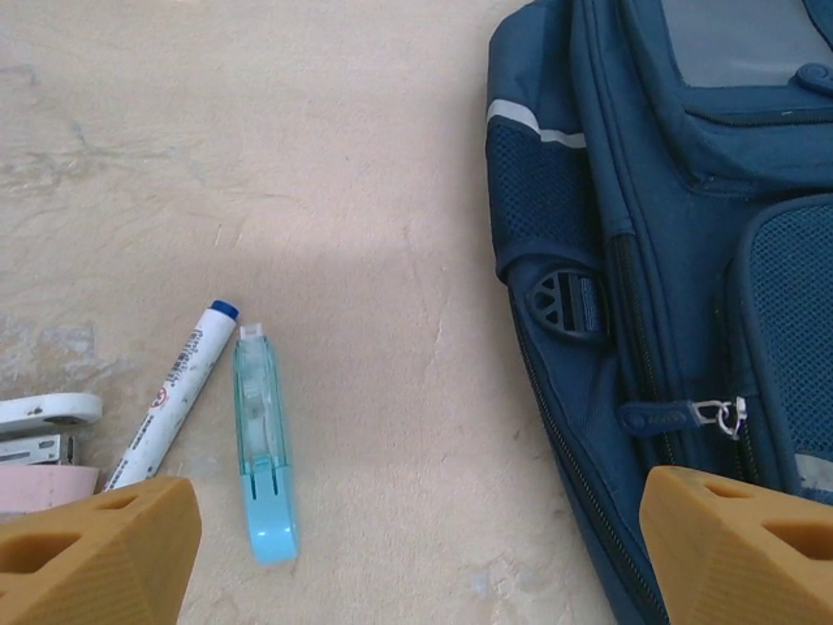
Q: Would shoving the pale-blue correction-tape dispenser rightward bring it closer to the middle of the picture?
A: Yes
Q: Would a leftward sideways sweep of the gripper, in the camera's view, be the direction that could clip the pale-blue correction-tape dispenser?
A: Yes
